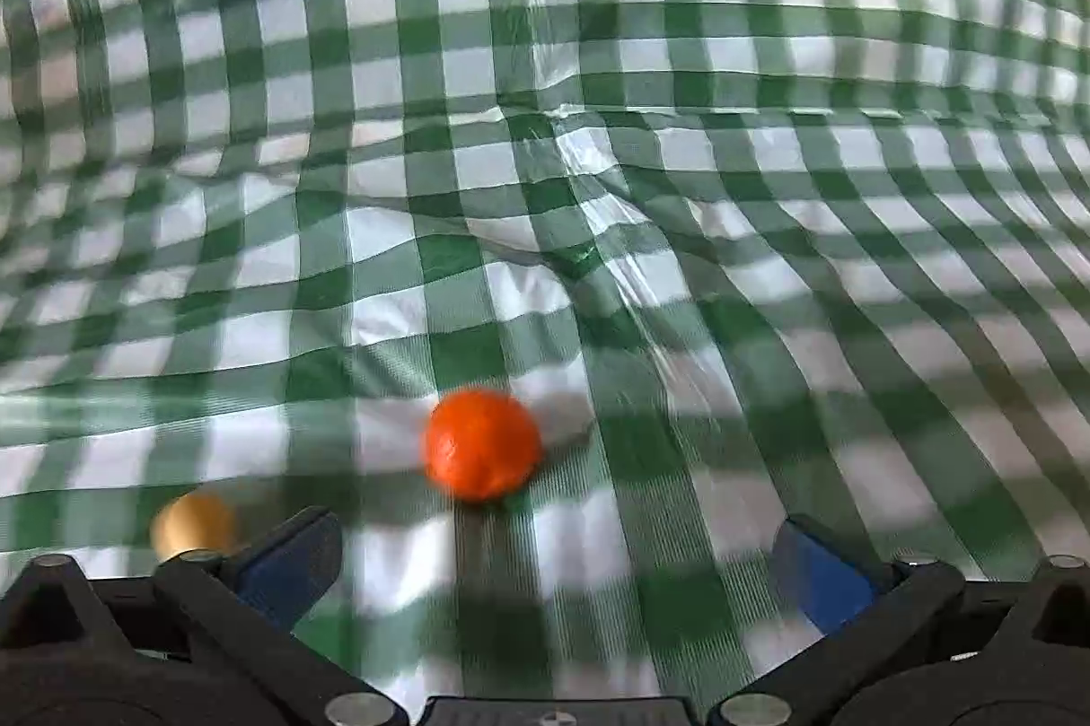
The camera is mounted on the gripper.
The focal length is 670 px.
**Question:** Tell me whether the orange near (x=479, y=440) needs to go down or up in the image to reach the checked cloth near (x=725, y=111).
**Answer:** up

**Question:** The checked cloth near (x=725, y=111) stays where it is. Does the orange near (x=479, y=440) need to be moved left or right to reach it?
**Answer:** right

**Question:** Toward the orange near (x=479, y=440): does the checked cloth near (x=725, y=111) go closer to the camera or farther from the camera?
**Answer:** closer

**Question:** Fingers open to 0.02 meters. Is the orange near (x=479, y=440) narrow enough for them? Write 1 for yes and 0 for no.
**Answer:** 0

